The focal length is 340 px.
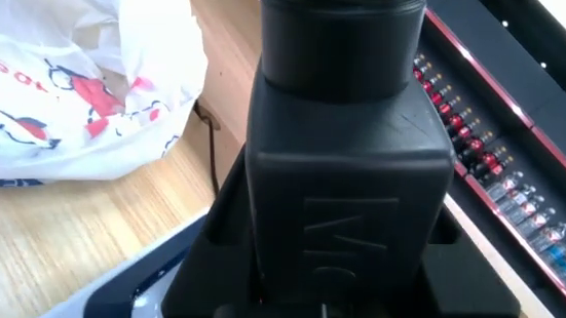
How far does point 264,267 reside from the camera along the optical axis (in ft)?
0.234

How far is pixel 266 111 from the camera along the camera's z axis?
0.211ft

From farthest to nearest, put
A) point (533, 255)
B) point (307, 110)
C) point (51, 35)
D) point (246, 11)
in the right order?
point (533, 255) → point (246, 11) → point (51, 35) → point (307, 110)

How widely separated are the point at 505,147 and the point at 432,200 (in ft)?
6.798

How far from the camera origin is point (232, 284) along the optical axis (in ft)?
0.231

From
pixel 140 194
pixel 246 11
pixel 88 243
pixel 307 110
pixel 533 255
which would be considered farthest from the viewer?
pixel 533 255

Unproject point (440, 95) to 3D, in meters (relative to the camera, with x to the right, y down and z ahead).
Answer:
(0.883, -0.353, 1.839)

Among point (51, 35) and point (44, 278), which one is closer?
point (44, 278)

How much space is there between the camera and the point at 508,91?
5.767 ft

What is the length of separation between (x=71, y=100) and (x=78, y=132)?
0.315ft

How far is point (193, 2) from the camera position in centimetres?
51.7

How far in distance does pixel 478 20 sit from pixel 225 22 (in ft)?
6.250

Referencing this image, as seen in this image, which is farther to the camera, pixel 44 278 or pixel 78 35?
pixel 78 35

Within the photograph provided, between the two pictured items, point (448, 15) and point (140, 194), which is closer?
point (140, 194)

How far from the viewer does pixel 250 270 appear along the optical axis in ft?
0.243

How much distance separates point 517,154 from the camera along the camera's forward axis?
1.748m

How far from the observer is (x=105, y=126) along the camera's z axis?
22.0 centimetres

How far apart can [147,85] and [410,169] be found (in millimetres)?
299

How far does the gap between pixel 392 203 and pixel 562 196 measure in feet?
7.235

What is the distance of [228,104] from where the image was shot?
0.511m

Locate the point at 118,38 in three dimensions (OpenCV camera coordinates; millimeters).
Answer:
(-162, -119, 335)

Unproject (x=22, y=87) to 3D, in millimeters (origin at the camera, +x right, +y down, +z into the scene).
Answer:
(-183, -50, 242)

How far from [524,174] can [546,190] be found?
0.138m
